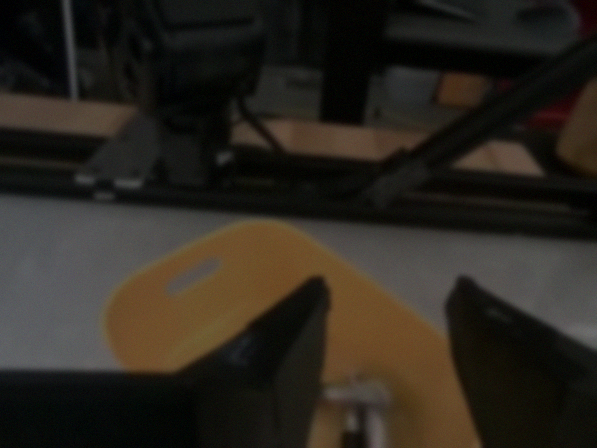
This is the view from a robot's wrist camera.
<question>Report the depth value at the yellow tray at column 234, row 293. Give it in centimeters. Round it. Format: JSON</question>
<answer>{"estimate_cm": 24}</answer>
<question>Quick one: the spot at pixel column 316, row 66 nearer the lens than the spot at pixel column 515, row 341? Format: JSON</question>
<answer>{"estimate": false}</answer>
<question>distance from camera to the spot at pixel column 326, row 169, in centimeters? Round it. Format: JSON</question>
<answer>{"estimate_cm": 35}</answer>
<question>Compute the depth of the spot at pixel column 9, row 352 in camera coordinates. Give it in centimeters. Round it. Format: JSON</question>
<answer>{"estimate_cm": 23}</answer>
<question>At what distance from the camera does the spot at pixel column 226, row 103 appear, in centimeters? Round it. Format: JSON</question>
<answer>{"estimate_cm": 30}</answer>
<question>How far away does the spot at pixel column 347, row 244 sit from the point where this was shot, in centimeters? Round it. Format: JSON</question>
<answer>{"estimate_cm": 31}</answer>
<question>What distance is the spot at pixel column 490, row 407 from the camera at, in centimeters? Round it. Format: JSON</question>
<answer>{"estimate_cm": 7}</answer>
